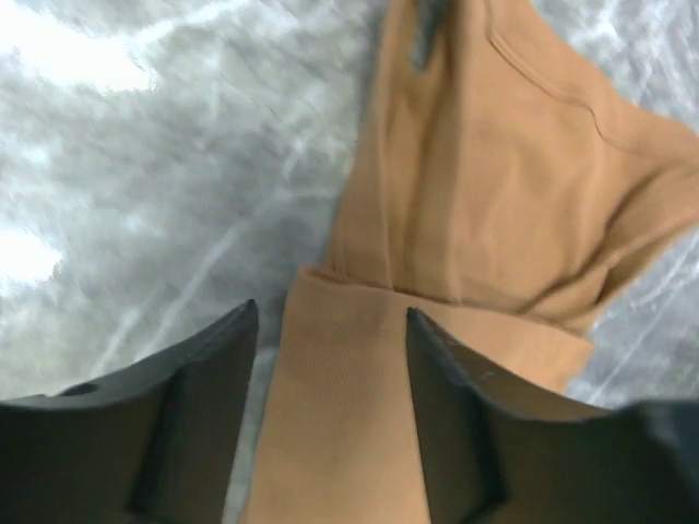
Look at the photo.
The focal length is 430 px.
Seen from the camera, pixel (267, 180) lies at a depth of 6.9 inches.
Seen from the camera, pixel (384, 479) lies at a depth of 8.0 inches.
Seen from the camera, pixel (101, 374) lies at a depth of 6.7 inches.
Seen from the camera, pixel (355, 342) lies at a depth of 7.1 inches.
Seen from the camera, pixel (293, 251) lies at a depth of 7.4 inches.
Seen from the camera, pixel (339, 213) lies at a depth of 7.6 inches.
